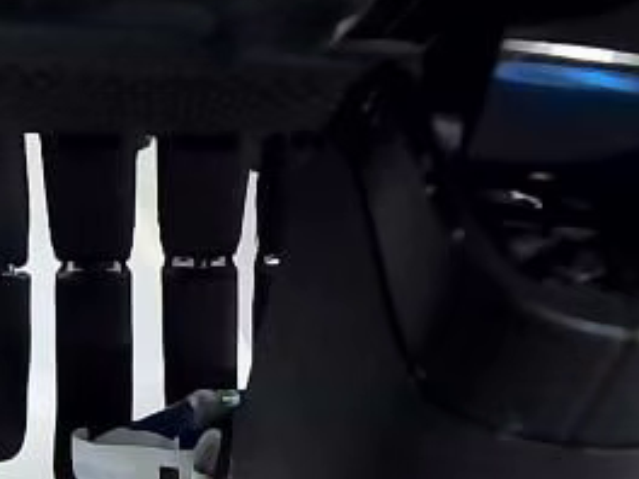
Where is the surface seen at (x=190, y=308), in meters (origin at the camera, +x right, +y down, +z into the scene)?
(-0.024, 0.013, 0.136)

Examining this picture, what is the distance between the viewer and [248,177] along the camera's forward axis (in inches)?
5.09

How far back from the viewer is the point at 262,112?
7.8 centimetres

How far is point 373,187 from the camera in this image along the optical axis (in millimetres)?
56

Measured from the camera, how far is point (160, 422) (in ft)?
0.43

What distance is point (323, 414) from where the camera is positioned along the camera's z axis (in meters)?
0.06

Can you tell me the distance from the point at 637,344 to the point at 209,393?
9.5 centimetres

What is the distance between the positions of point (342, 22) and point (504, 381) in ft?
0.09

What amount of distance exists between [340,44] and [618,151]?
21mm

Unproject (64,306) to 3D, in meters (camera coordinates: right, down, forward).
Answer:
(-0.053, 0.013, 0.147)

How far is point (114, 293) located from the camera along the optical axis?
0.492 feet

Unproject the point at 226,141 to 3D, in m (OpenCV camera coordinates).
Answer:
(-0.016, -0.016, 0.122)

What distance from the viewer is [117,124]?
0.09 meters

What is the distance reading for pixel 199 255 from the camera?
0.13 metres

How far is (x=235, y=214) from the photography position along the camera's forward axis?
0.429 ft

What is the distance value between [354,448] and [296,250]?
0.02 m
